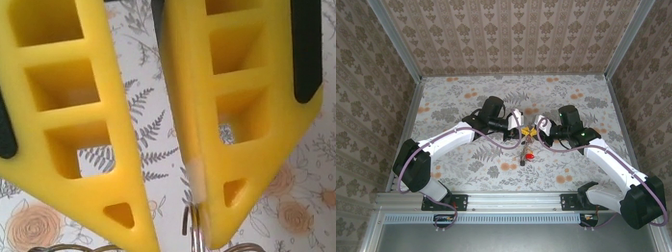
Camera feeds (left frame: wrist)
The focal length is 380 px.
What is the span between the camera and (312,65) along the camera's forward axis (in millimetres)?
72

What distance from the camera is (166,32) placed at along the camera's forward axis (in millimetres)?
94

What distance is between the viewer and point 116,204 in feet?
0.238

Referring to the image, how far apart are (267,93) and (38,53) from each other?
42 mm

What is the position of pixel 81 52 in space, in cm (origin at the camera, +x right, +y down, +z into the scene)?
(-1.4, -1.2, 6.5)

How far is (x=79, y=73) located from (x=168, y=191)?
0.245 metres

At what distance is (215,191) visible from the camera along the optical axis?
7.5 cm

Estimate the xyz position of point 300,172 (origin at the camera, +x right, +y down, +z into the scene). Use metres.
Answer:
(0.116, 0.041, 0.319)

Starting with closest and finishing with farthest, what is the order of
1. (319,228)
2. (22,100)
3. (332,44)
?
(22,100), (319,228), (332,44)

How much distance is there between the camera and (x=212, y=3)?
7.9 centimetres

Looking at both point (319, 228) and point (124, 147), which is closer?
point (124, 147)

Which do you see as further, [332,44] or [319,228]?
[332,44]

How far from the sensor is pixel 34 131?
2.63 inches

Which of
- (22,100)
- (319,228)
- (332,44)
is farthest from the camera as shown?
(332,44)

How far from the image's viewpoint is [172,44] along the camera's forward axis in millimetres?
87

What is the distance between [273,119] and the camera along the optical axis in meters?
0.073

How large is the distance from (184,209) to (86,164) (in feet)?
0.307

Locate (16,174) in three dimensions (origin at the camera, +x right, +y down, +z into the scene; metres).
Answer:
(-0.027, 0.009, 0.069)

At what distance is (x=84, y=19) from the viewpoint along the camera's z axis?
6.5 centimetres

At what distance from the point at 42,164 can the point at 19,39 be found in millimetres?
22

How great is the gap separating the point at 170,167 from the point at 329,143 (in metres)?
0.150

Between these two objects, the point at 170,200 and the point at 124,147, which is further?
the point at 170,200

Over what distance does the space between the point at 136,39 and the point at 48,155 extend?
0.356 meters
